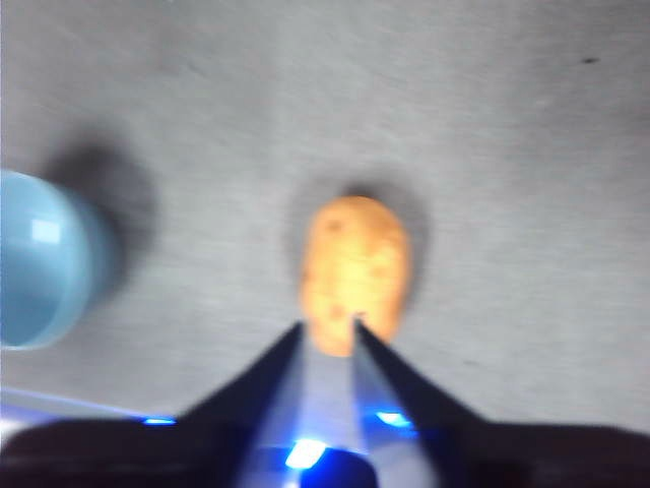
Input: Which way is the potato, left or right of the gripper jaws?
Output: right
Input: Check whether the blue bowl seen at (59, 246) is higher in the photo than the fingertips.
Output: Yes
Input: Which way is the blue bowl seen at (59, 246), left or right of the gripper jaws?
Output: left
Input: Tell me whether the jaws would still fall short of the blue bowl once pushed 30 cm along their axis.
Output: No
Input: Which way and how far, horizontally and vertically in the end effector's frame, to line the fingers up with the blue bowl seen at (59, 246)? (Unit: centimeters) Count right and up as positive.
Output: [-20.9, -5.8]
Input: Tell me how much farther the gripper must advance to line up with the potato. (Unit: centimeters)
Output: 11.9
